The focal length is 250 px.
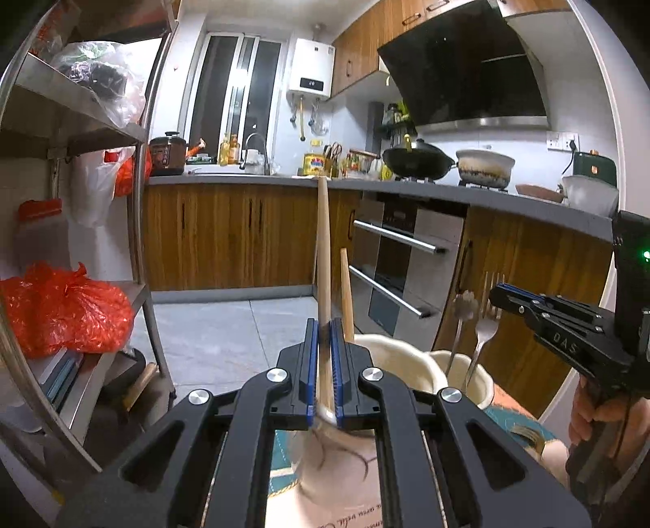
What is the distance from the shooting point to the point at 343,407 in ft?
0.22

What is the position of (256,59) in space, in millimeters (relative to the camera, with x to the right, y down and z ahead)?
(-584, -1835, 1585)

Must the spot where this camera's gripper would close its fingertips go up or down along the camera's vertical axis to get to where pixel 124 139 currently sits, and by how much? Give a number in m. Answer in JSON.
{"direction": "up", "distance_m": 0.335}

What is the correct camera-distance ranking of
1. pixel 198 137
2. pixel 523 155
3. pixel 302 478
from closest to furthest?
pixel 302 478, pixel 523 155, pixel 198 137

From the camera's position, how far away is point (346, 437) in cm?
9.5

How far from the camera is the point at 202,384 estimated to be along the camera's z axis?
83.2 cm

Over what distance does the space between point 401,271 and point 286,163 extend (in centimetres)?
143.3

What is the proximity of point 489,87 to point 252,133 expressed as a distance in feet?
5.79

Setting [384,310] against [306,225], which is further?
[306,225]

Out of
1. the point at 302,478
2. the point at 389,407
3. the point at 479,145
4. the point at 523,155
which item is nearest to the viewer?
the point at 389,407

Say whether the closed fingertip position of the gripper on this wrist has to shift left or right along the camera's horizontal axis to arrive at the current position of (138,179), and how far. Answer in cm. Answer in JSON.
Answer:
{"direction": "left", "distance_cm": 48.3}

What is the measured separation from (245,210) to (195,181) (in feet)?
1.13

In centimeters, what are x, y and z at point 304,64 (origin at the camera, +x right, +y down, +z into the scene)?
(-13.8, -160.8, 150.6)

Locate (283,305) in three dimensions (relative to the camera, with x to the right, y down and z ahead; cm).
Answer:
(-24.4, 24.7, 156.8)

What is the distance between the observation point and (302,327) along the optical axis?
1.36m

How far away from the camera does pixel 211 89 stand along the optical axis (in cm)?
155.6

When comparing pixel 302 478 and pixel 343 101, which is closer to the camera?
pixel 302 478

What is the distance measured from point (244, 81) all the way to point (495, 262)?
221.9 centimetres

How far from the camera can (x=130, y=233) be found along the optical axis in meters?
1.13

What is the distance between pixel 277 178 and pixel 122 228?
96.5 centimetres

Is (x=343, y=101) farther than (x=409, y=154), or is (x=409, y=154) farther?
(x=343, y=101)

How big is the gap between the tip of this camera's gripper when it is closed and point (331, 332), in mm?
16

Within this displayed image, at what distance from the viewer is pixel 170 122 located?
1.33 meters

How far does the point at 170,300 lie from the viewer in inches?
53.38

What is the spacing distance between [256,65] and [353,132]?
1095 mm

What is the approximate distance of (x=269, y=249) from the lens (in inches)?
59.43

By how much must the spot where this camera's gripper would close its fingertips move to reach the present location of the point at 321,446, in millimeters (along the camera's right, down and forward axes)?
(0, 56, -28)
